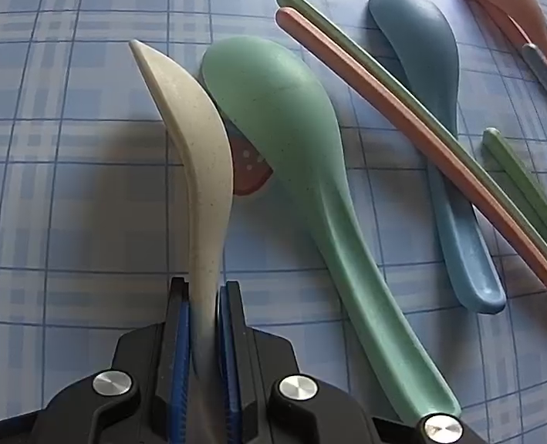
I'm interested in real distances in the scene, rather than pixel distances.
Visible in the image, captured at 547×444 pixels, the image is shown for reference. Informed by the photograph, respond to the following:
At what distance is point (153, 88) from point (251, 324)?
7.0 cm

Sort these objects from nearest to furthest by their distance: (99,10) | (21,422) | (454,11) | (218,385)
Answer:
(21,422)
(218,385)
(99,10)
(454,11)

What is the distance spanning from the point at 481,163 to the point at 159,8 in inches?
5.49

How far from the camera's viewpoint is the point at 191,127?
11.3 centimetres

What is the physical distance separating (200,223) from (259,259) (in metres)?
0.030

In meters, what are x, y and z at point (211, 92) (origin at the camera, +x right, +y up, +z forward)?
(-0.019, 0.042, 0.148)

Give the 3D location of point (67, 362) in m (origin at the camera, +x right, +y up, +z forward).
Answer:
(-0.054, -0.039, 0.116)

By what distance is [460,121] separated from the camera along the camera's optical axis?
18.1 cm

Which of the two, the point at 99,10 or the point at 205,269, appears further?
the point at 99,10

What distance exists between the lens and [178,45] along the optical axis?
0.160 m

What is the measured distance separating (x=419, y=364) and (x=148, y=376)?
0.082 metres

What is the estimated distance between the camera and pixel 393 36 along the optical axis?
17.4 cm

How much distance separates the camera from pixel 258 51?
0.146 meters

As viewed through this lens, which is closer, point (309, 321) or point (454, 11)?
point (309, 321)

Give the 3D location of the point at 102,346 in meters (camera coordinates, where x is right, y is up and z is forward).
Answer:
(-0.045, -0.035, 0.120)

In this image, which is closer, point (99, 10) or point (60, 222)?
point (60, 222)

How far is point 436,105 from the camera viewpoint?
16.7 centimetres

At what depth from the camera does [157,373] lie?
3.37 inches

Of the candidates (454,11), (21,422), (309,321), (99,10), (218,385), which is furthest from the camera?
(454,11)

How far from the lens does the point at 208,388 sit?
11.0 cm

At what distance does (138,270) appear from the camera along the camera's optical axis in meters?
0.130

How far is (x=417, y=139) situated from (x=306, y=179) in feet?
0.150

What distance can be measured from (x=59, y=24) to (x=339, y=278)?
13.3 cm
